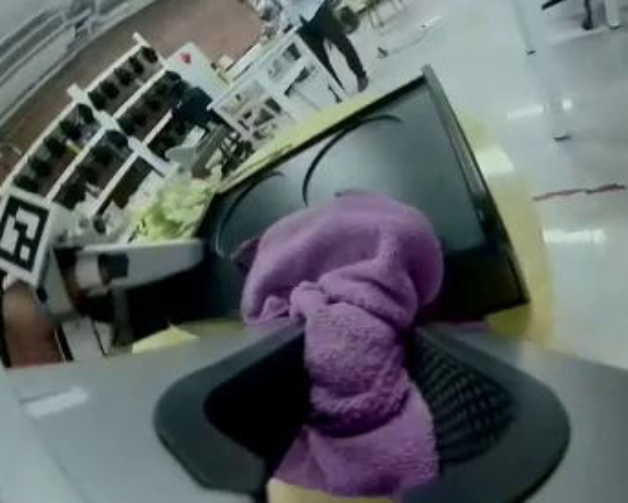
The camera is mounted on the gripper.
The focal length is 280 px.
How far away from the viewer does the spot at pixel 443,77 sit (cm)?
142.7

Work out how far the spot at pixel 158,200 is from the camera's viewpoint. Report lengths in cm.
45.4

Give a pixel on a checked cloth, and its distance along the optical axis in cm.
no checked cloth in view

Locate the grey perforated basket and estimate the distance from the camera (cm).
not visible

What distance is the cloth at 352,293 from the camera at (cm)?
8.0

